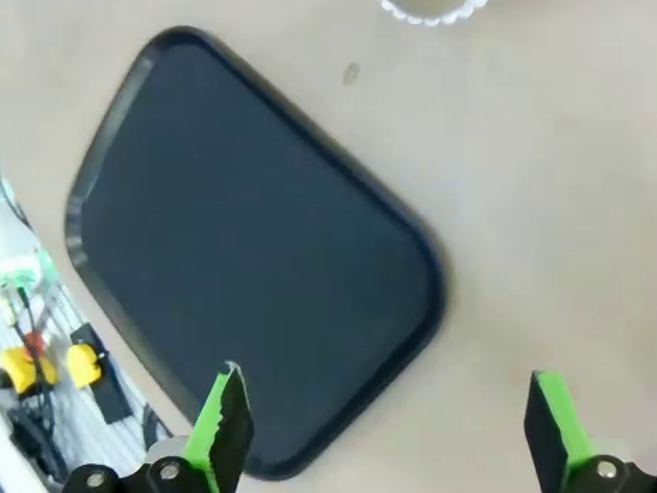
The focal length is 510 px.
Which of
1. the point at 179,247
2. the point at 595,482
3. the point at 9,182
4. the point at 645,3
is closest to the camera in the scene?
the point at 595,482

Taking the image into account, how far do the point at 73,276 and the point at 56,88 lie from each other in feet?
0.68

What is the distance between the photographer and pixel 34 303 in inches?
29.38

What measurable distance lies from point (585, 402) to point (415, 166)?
0.629ft

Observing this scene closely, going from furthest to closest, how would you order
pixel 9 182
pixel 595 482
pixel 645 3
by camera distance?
1. pixel 9 182
2. pixel 645 3
3. pixel 595 482

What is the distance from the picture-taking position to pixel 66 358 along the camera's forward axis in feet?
2.47

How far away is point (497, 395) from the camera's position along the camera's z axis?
0.32m

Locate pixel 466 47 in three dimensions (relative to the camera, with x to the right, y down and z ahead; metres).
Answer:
(0.087, -0.130, 0.305)

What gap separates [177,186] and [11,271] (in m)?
0.47

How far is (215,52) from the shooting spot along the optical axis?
0.38 meters

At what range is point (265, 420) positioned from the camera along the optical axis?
400 millimetres

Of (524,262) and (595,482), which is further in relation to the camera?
(524,262)

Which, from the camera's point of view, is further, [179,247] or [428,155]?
[179,247]

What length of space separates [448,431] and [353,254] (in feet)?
0.46

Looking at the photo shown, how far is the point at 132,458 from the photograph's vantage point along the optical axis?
0.71 m

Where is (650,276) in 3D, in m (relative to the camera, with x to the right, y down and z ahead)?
(0.195, 0.019, 0.267)

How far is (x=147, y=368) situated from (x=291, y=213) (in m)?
0.21

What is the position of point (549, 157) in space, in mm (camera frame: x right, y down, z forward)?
(134, -55, 289)

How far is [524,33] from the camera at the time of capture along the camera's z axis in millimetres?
288

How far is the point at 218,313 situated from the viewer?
0.41 meters

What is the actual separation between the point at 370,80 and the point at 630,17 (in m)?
0.18

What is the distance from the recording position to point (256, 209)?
15.11 inches

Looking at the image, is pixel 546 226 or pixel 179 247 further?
pixel 179 247
